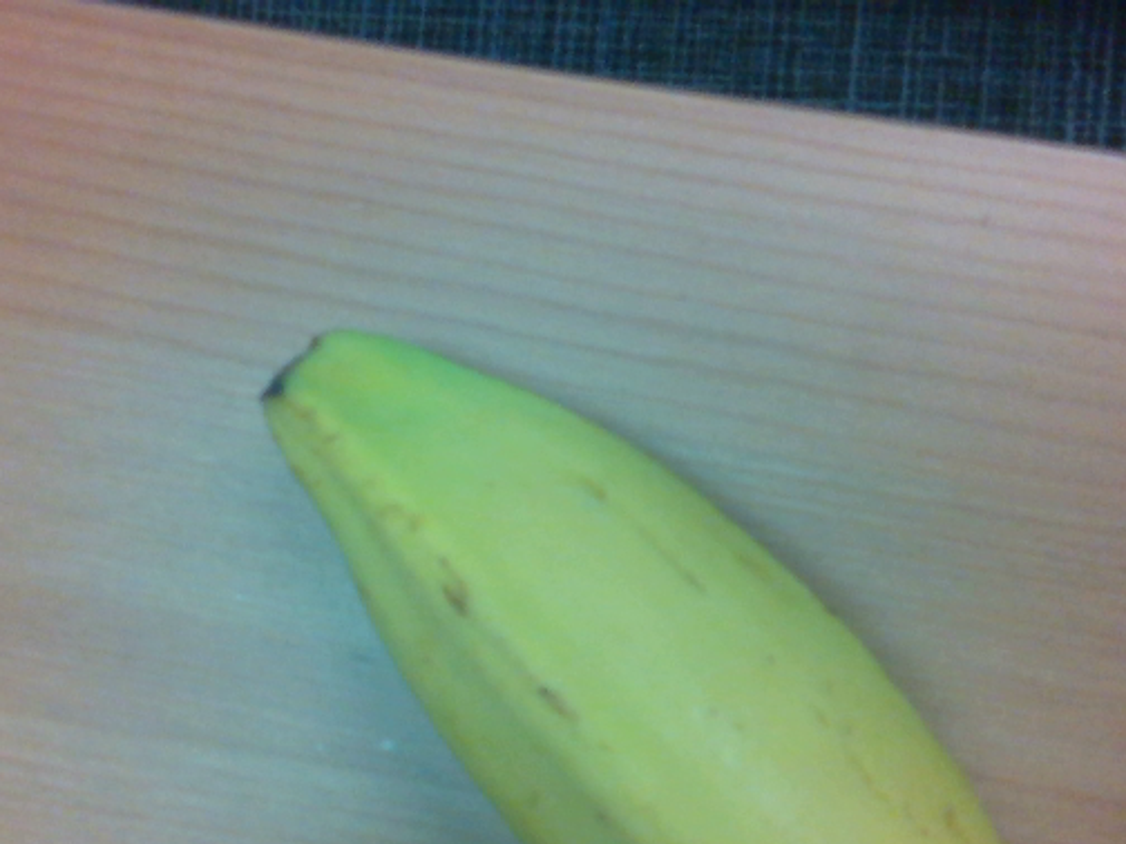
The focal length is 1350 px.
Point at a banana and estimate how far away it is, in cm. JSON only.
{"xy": [666, 737], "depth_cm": 11.1}
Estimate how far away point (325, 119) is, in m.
0.15
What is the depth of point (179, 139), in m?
0.16
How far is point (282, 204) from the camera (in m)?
0.15
